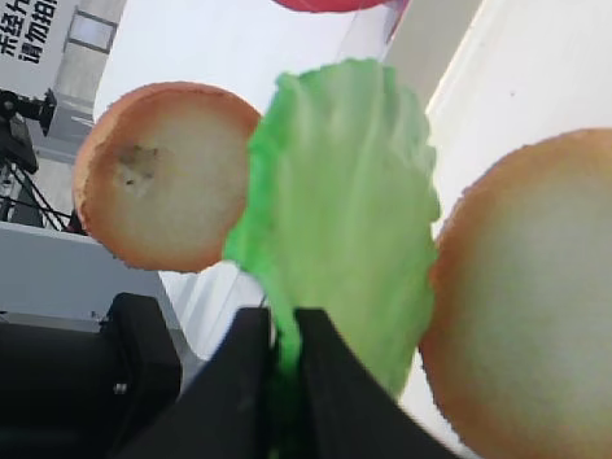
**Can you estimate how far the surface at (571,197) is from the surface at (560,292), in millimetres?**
25 mm or so.

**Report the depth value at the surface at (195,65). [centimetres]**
Around 45.5 cm.

